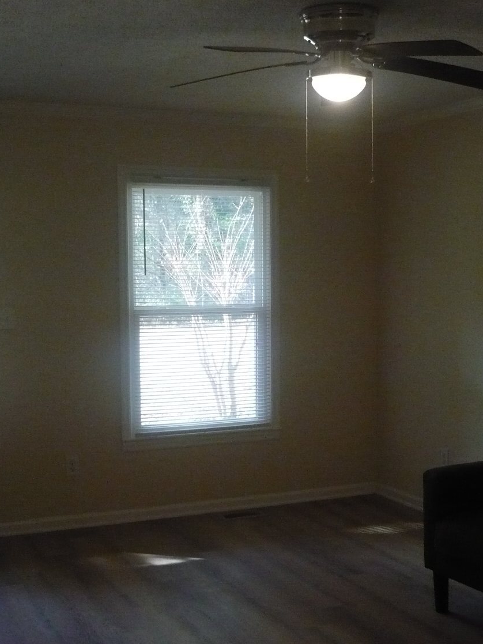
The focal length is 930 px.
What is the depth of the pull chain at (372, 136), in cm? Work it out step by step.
Edges: (372, 75), (372, 183)
Actual size ≈ 39.5 cm
Apparent size = 183 - 75 = 108 px
Depth = focal length * actual size / apparent size = 930 * 39.5 / 108 = 340.1 cm
